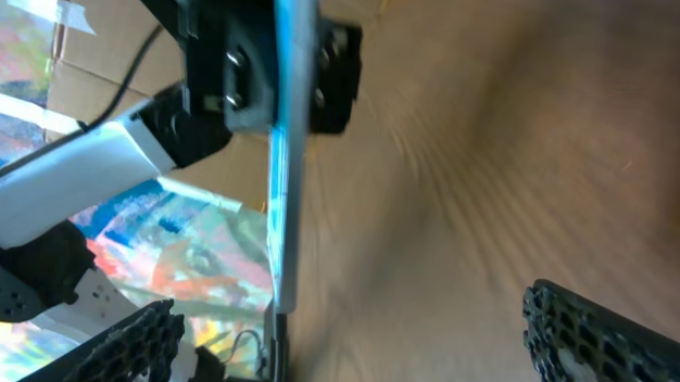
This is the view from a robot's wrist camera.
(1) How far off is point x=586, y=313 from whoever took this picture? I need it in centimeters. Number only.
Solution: 7.2
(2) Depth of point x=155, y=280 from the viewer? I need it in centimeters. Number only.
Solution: 112.5
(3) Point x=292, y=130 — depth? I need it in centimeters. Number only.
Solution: 10.7
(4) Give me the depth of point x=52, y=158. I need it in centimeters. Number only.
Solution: 27.9
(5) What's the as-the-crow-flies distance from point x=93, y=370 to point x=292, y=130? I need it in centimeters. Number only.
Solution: 7.4
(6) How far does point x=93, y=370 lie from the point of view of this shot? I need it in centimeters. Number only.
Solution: 6.8
